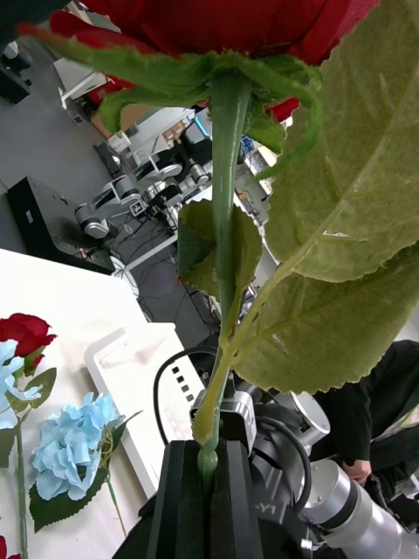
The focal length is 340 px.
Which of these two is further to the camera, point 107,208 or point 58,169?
point 58,169

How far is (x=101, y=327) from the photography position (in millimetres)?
785

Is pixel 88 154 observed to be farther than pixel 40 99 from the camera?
Yes

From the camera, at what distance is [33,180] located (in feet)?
7.212

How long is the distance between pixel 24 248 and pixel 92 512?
1879 millimetres

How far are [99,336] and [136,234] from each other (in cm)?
314.2

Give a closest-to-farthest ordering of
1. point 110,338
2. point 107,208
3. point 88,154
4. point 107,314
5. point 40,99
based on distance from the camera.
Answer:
point 110,338
point 107,314
point 107,208
point 40,99
point 88,154

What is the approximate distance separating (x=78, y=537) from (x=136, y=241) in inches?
134.34

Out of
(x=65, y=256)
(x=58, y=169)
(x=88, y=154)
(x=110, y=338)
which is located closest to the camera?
(x=110, y=338)

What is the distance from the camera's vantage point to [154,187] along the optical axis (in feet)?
7.476

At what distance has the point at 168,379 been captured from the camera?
841mm

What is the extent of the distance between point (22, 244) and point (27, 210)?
222 mm

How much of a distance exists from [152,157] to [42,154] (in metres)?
1.375

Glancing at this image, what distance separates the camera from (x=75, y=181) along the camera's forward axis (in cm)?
335.4

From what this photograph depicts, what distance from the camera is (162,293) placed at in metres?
3.748

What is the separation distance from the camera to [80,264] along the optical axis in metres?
2.241

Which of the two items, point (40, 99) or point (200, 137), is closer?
point (200, 137)

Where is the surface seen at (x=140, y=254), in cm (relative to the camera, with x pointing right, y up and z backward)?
(-69.8, 26.1, -354.7)

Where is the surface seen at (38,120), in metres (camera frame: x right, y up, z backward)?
(-1.674, 1.578, -3.363)

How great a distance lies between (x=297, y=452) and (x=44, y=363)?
428mm

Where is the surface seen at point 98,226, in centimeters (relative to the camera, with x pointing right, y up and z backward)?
(-74.6, 36.3, -233.3)

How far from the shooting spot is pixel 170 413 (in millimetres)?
823

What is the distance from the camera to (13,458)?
416mm
